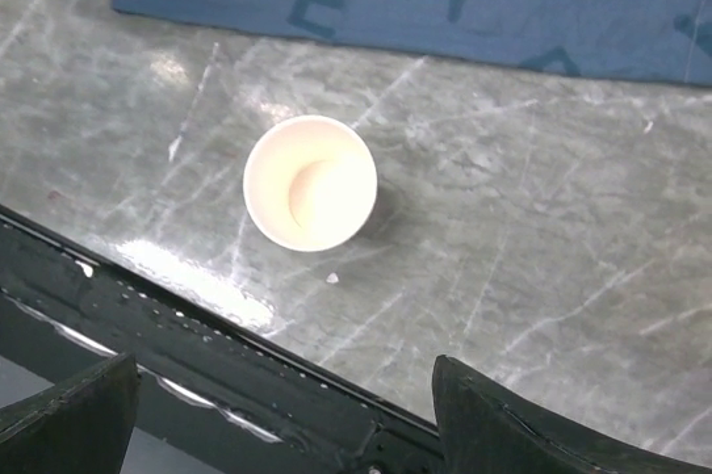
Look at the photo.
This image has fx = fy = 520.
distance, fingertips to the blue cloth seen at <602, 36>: 15.4 in.
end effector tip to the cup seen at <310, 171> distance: 12.1 in.
